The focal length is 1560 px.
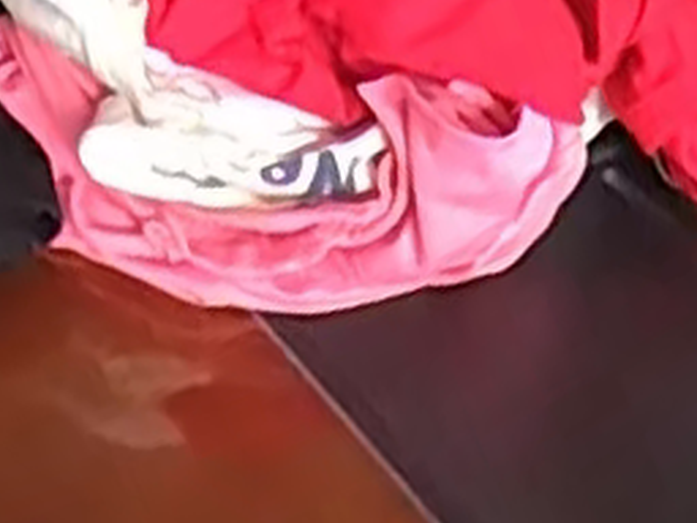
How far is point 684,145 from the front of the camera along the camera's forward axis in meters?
0.55

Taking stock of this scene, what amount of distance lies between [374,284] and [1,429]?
158mm

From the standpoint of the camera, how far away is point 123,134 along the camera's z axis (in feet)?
1.66

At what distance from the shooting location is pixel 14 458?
59.6 cm

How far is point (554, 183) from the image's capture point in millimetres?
526

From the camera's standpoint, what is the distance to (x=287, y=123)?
1.711ft

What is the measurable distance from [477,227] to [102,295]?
0.14 meters

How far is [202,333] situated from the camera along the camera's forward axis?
538 millimetres

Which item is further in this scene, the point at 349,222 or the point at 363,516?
the point at 349,222

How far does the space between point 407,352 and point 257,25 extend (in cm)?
12.4

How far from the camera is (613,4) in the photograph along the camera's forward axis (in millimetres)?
499

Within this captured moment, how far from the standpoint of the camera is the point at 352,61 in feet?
1.79

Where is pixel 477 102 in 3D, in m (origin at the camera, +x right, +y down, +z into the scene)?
(0.043, -0.053, 0.518)

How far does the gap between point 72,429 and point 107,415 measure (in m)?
0.01

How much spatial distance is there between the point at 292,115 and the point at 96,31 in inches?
2.72

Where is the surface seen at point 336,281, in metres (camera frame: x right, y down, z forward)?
(-0.004, 0.007, 0.524)

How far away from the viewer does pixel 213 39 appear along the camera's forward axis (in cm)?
54.0

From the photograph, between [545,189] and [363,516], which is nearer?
[363,516]

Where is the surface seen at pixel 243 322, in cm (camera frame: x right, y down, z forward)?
(-3.5, 2.0, 53.1)

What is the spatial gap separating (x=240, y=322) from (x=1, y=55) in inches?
5.24
